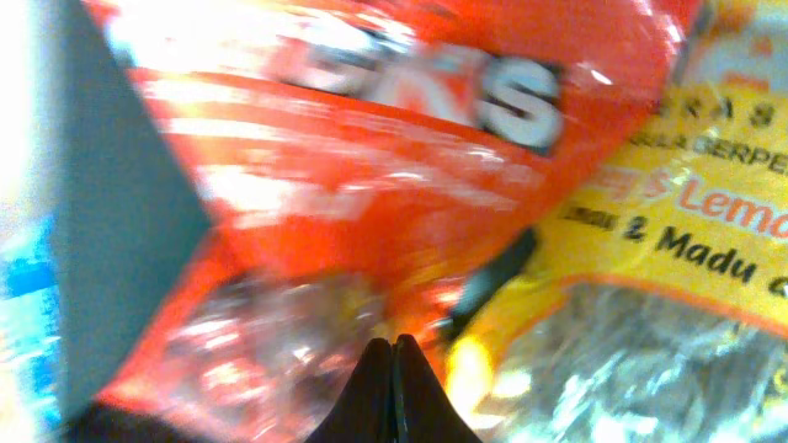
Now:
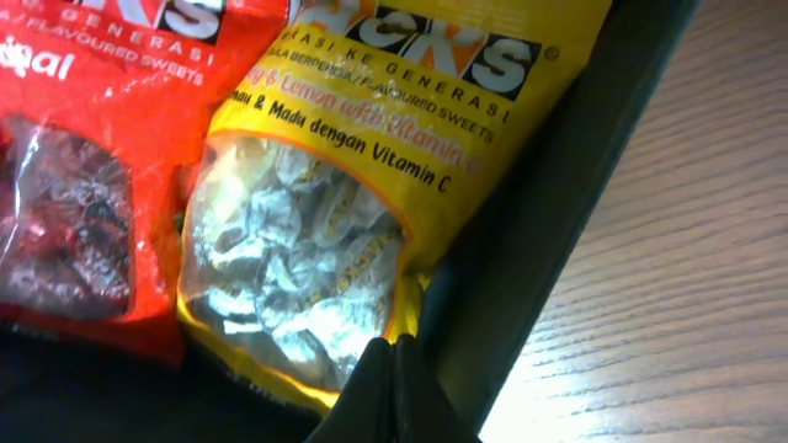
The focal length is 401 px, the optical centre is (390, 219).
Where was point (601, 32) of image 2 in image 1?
out of view
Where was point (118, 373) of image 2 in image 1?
out of view
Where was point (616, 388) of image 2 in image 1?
out of view
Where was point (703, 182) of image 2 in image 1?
out of view
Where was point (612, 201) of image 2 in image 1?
out of view
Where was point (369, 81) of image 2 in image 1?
out of view
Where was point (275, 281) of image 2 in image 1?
out of view
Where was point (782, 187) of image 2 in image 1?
out of view
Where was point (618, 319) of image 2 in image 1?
out of view
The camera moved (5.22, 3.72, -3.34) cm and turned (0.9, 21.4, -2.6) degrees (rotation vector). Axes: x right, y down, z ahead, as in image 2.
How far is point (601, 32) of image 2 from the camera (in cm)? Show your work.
In image 1: out of view, so can't triangulate
Depth ≈ 11.0 cm
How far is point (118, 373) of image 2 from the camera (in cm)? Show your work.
In image 1: out of view, so can't triangulate
Depth ≈ 13.0 cm
